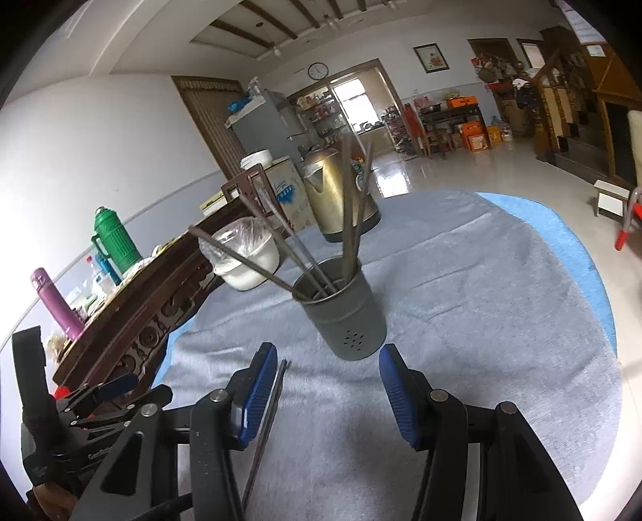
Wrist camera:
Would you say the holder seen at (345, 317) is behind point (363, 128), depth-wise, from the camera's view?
No
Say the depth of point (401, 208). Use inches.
It's roughly 23.3 inches from the lens.
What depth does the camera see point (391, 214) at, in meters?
I'd estimate 0.586 meters.
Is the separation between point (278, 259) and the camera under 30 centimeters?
No
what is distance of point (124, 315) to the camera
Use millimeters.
The depth is 461 millimeters.
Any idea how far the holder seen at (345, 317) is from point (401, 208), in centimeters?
Roughly 44.8 centimeters in a straight line.
